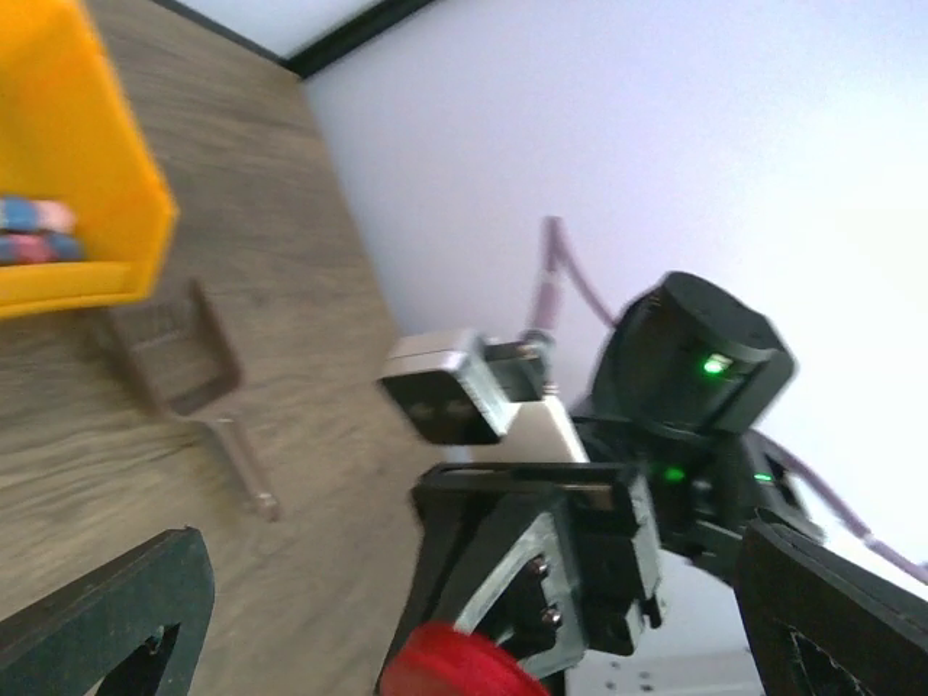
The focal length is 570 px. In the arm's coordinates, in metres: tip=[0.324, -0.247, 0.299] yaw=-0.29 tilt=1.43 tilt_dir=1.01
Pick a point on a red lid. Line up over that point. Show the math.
Red lid: pixel (442, 660)
Going straight down, the gripper lands: left of the picture
Error right in the picture ≈ 0.051 m
Error up in the picture ≈ 0.006 m
Picture right, in the arm's axes = (cos(yaw), sin(yaw)) = (cos(-0.29), sin(-0.29)) = (0.958, -0.286)
Picture up, in the arm's axes = (-sin(yaw), cos(yaw)) = (0.286, 0.958)
Move = error right * picture right + error up * picture up = 0.051 * (0.958, -0.286) + 0.006 * (0.286, 0.958) = (0.051, -0.009) m
New position = tip + move = (0.324, -0.247) + (0.051, -0.009) = (0.375, -0.256) m
Length of the move = sqrt(0.051^2 + (-0.009)^2) = 0.052 m
Lined up before moving (within 0.02 m)? 0.052 >= 0.02, so no
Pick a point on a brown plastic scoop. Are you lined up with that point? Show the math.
Brown plastic scoop: pixel (168, 344)
Going straight down, the gripper lands: left of the picture
Error right in the picture ≈ 0.059 m
Error up in the picture ≈ 0.264 m
Picture right, in the arm's axes = (cos(yaw), sin(yaw)) = (cos(-0.29), sin(-0.29)) = (0.958, -0.286)
Picture up, in the arm's axes = (-sin(yaw), cos(yaw)) = (0.286, 0.958)
Move = error right * picture right + error up * picture up = 0.059 * (0.958, -0.286) + 0.264 * (0.286, 0.958) = (0.132, 0.236) m
New position = tip + move = (0.324, -0.247) + (0.132, 0.236) = (0.456, -0.011) m
Length of the move = sqrt(0.132^2 + 0.236^2) = 0.270 m
Lined up (within 0.02 m)? 0.270 >= 0.02, so no
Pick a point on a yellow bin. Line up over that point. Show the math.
Yellow bin: pixel (73, 144)
Going straight down, the gripper lands: left of the picture
Error right in the picture ≈ -0.072 m, ignoring height (the point only appears right of the landing spot because of the viewpoint)
Error up in the picture ≈ 0.307 m
Picture right, in the arm's axes = (cos(yaw), sin(yaw)) = (cos(-0.29), sin(-0.29)) = (0.958, -0.286)
Picture up, in the arm's axes = (-sin(yaw), cos(yaw)) = (0.286, 0.958)
Move = error right * picture right + error up * picture up = -0.072 * (0.958, -0.286) + 0.307 * (0.286, 0.958) = (0.019, 0.315) m
New position = tip + move = (0.324, -0.247) + (0.019, 0.315) = (0.343, 0.068) m
Length of the move = sqrt(0.019^2 + 0.315^2) = 0.316 m
Lined up before moving (within 0.02 m)? 0.316 >= 0.02, so no
